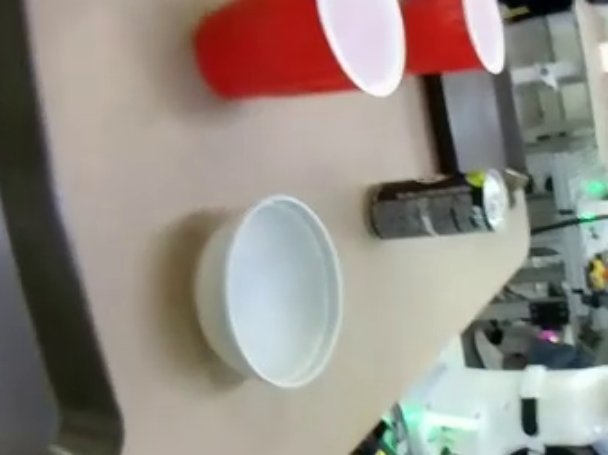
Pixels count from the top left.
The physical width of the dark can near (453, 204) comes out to 5 cm.
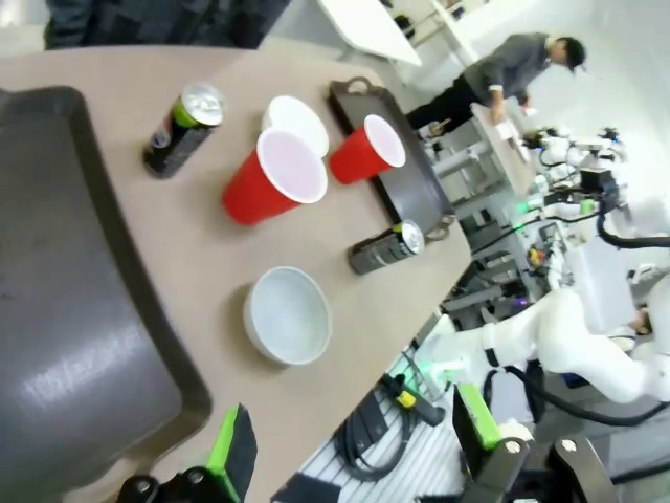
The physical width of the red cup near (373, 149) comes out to 8 cm.
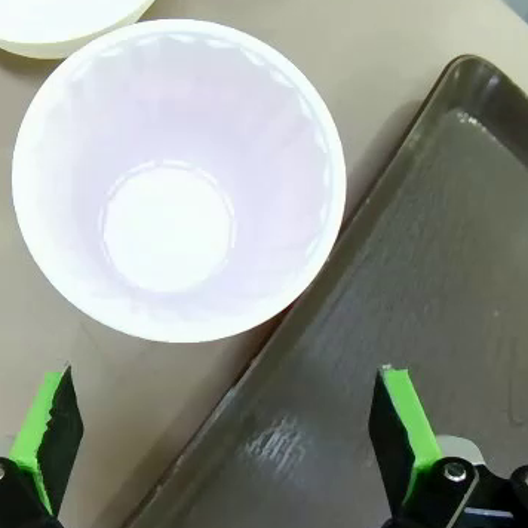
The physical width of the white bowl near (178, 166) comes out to 10 cm.
